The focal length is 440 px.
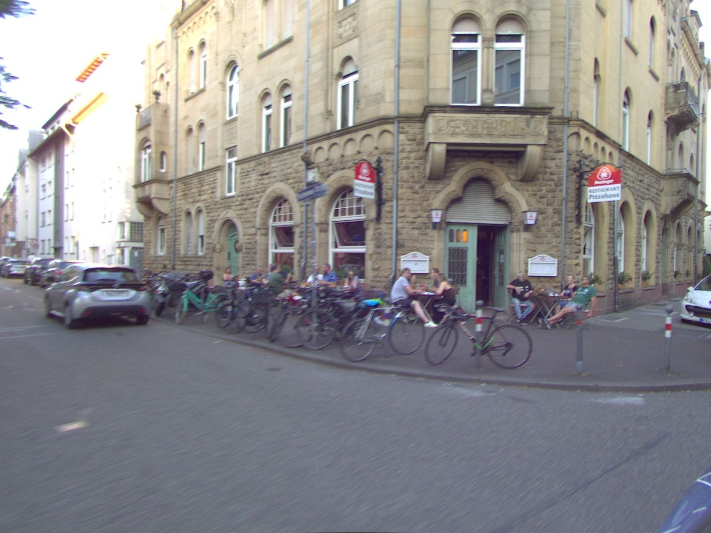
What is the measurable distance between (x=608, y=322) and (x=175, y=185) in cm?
1969

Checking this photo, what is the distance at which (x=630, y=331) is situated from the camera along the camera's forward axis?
1022 cm

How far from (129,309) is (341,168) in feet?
22.8

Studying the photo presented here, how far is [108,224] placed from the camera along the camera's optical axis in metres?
30.1

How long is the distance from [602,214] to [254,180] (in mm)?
12233

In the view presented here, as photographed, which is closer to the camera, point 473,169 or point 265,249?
point 473,169

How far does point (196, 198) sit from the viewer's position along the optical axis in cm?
2057

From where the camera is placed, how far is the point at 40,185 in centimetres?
4720

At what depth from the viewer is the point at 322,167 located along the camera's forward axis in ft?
46.3

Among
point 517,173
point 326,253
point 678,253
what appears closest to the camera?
point 517,173

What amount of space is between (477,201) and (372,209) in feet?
9.62

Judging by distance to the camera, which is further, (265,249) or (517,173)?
(265,249)

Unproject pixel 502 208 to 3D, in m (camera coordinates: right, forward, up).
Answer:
(4.07, 12.17, 1.55)

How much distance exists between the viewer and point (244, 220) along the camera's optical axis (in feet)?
57.3

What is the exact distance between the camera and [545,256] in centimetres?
1176

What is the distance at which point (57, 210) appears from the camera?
1616 inches

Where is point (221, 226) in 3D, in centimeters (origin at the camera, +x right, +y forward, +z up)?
(-577, 1905, 165)

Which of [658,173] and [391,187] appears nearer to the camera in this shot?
[391,187]

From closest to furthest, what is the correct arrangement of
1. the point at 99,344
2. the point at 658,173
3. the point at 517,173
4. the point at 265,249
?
the point at 99,344 < the point at 517,173 < the point at 265,249 < the point at 658,173

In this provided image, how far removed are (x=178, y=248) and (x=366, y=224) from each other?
13065mm

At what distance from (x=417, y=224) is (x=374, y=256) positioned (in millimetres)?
1502

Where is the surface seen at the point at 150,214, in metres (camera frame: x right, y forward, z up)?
(-11.42, 24.58, 2.77)

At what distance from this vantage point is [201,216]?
20.6m
